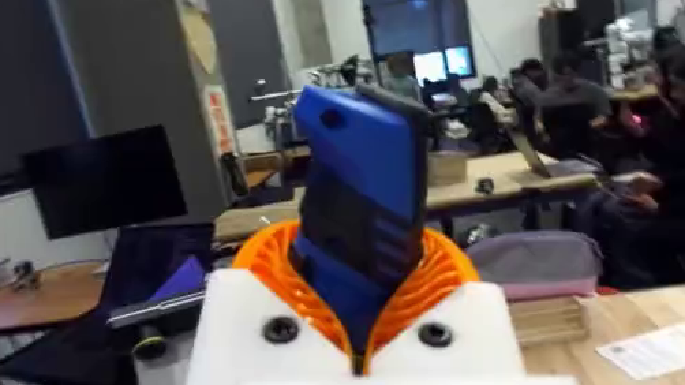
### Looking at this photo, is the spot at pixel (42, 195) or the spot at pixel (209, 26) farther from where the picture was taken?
spot at pixel (209, 26)

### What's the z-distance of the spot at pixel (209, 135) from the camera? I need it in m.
3.20

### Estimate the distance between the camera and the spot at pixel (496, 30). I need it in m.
6.18

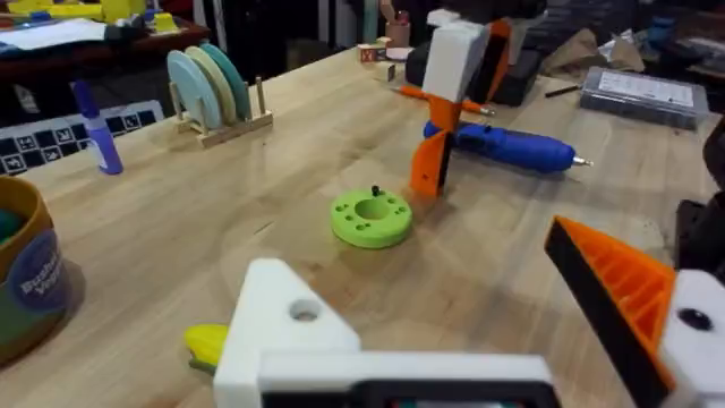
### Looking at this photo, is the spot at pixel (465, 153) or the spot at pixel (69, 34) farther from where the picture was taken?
spot at pixel (69, 34)

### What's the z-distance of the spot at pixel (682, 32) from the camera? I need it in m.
1.57

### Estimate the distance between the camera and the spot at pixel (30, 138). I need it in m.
1.29

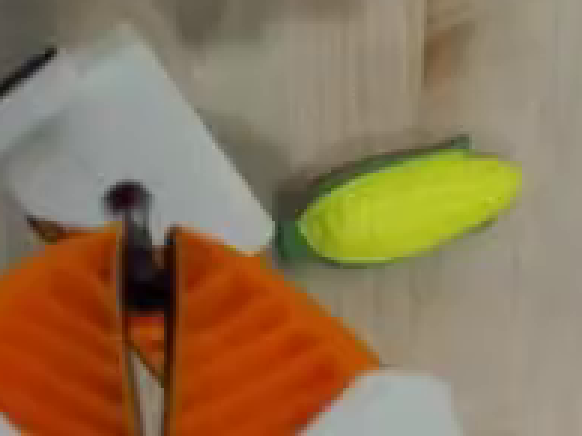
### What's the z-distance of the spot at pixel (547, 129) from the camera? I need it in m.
0.44

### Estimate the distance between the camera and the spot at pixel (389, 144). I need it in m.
0.42

